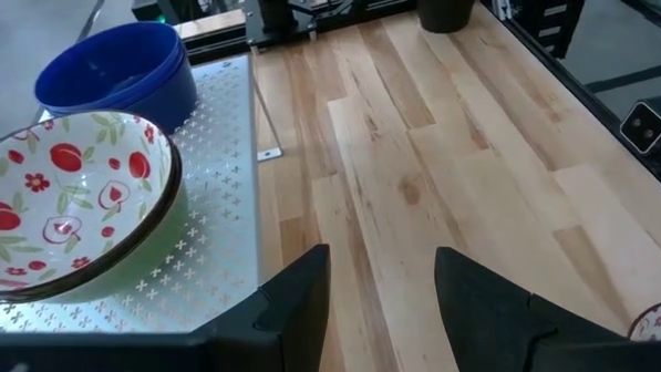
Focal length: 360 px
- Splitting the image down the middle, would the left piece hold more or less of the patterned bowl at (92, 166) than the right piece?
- more
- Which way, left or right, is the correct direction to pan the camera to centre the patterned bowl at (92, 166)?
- left
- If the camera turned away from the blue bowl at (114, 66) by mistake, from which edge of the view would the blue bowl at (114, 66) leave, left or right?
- left
